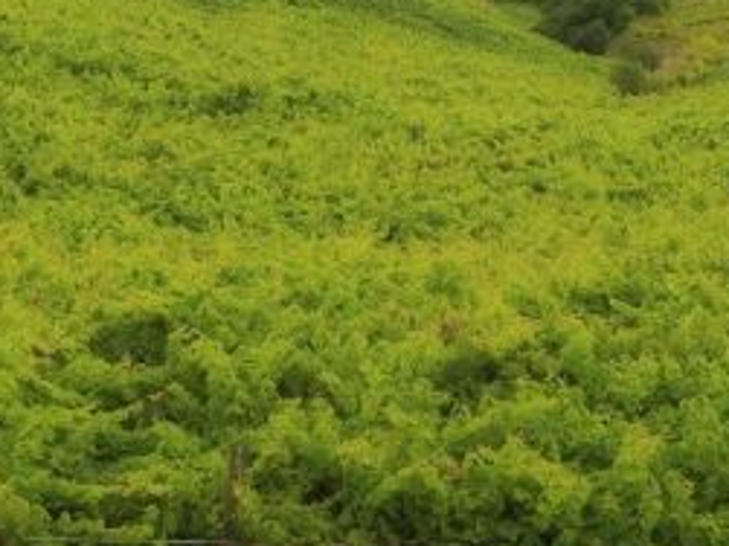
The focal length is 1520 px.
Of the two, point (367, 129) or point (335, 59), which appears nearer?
point (367, 129)

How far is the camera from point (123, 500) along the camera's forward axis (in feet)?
34.6

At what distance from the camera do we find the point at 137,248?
17.6 m

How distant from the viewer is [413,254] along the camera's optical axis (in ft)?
58.6

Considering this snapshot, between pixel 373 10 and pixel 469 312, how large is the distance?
30224mm

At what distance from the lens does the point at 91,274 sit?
50.9ft

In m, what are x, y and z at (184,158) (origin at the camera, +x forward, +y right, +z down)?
(22.25, -2.66, -1.70)

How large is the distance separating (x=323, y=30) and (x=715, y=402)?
87.3 ft

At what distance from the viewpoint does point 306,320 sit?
13.7 metres

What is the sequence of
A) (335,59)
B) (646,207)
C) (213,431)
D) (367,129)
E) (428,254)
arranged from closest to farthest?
(213,431)
(428,254)
(646,207)
(367,129)
(335,59)

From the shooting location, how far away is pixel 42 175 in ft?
68.2

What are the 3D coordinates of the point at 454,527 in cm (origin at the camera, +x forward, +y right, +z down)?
(1051, 61, 172)

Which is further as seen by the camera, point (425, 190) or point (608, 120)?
point (608, 120)

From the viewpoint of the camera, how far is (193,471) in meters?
10.7

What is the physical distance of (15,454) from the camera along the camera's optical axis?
10789mm

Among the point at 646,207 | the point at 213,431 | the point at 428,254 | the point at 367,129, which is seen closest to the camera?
the point at 213,431

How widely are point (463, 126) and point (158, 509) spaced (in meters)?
16.6

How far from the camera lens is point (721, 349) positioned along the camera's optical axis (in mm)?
13487

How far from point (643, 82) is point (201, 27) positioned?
13.3 metres

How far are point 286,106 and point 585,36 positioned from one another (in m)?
34.8

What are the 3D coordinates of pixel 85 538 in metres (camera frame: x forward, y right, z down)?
(10.00, -1.83, 1.73)

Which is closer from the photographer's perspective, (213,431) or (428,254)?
(213,431)

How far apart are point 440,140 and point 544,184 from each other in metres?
2.92
